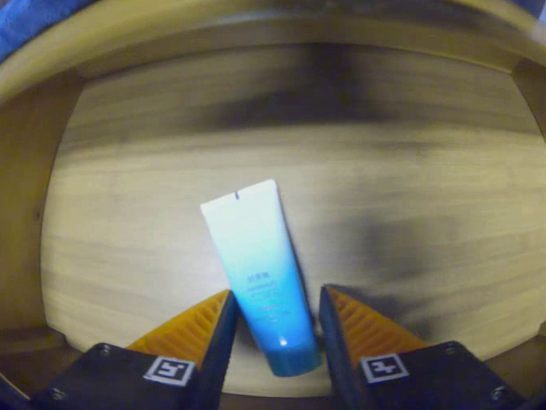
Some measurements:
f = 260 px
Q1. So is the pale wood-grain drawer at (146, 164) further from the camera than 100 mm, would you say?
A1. Yes.

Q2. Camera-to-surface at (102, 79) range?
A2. I'd say 196 mm.

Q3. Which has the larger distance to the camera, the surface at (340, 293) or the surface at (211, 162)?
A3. The surface at (211, 162), it's more distant.

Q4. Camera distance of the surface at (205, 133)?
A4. Depth: 164 mm.

